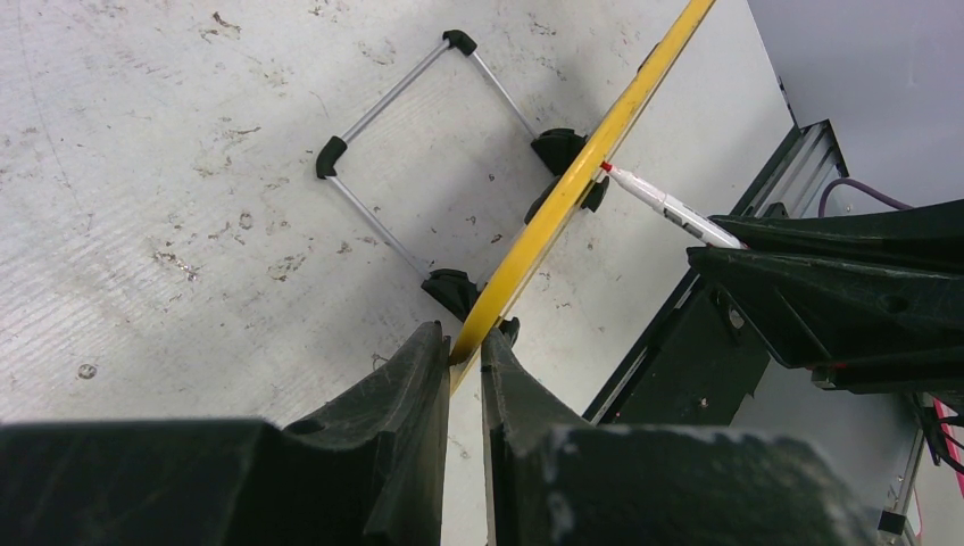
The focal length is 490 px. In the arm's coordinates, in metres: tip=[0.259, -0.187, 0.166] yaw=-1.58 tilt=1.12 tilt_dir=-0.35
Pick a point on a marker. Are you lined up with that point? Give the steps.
Marker: at (664, 204)
Going straight down, the gripper lands at: (313, 337)
Error right in the picture ≈ 0.117 m
Error up in the picture ≈ 0.063 m
Picture right, in the arm's axes = (cos(yaw), sin(yaw)) = (cos(-1.58), sin(-1.58)) = (-0.009, -1.000)
Picture up, in the arm's axes = (-sin(yaw), cos(yaw)) = (1.000, -0.009)
Move = error right * picture right + error up * picture up = 0.117 * (-0.009, -1.000) + 0.063 * (1.000, -0.009) = (0.062, -0.118) m
New position = tip + move = (0.259, -0.187) + (0.062, -0.118) = (0.321, -0.305) m
Distance to move = sqrt(0.062^2 + (-0.118)^2) = 0.133 m
Lined up (within 0.02 m)? 0.133 >= 0.02, so no
